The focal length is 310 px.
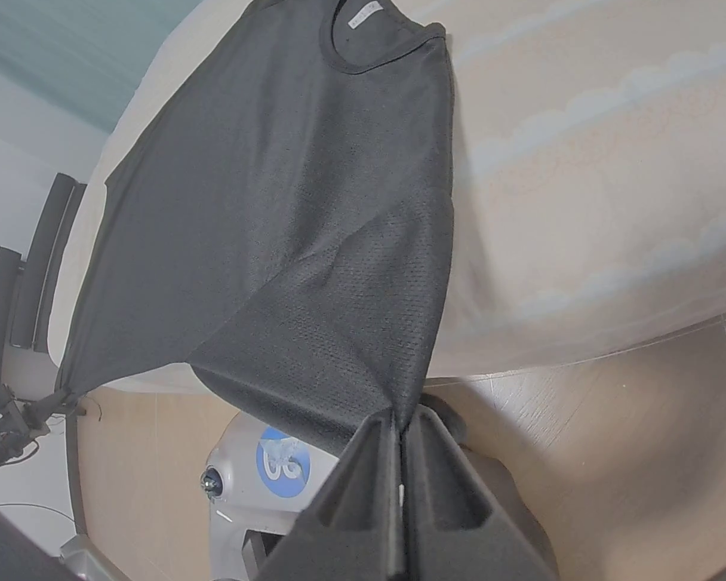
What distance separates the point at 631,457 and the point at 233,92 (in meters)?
0.711

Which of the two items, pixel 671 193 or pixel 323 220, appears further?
pixel 323 220

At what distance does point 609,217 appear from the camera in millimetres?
98

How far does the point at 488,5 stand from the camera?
0.463 ft

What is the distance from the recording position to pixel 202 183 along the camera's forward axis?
0.267 meters

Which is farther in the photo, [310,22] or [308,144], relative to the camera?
[310,22]

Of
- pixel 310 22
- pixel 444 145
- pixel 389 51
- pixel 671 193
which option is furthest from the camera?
pixel 310 22

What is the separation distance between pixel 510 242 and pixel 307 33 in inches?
10.89

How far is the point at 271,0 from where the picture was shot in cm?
31.2

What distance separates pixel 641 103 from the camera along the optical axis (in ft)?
0.283

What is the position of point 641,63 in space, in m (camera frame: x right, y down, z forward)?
(0.128, -0.102, 0.085)

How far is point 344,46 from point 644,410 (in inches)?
23.24

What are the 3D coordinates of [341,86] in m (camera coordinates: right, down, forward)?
(-0.018, -0.140, 0.188)

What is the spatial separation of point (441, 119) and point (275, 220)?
0.118 metres

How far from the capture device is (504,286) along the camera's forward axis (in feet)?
0.407

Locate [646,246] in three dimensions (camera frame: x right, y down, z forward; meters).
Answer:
(0.111, -0.014, 0.092)

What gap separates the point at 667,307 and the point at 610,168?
0.073 m

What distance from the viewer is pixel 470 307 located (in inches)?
5.31

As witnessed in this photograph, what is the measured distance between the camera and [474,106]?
13.3 centimetres

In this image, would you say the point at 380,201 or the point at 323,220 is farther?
the point at 323,220

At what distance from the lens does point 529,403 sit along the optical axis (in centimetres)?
44.8

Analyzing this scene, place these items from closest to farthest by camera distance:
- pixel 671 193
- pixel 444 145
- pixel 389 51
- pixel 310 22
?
pixel 671 193 → pixel 444 145 → pixel 389 51 → pixel 310 22

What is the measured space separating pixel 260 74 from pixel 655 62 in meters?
0.316
